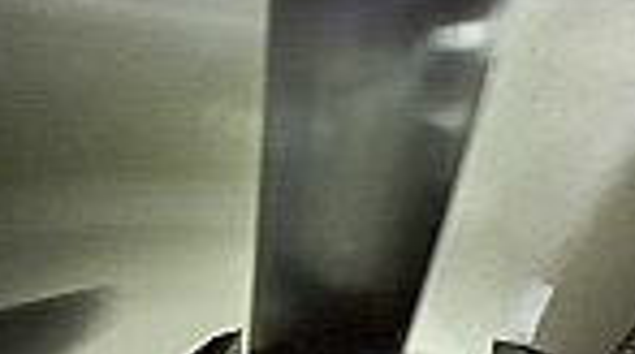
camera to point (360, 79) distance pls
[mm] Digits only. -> 67
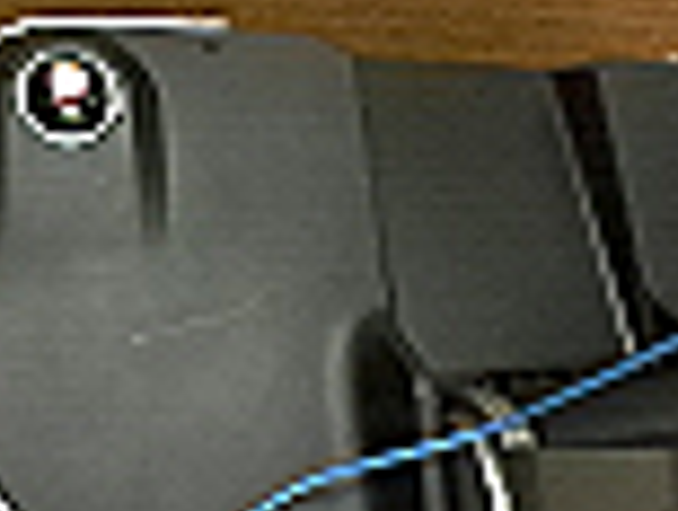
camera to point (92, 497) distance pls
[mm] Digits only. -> 404
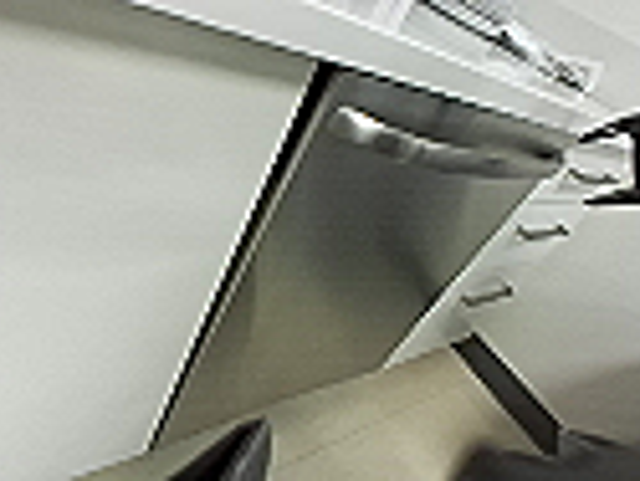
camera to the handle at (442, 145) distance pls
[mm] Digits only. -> 547
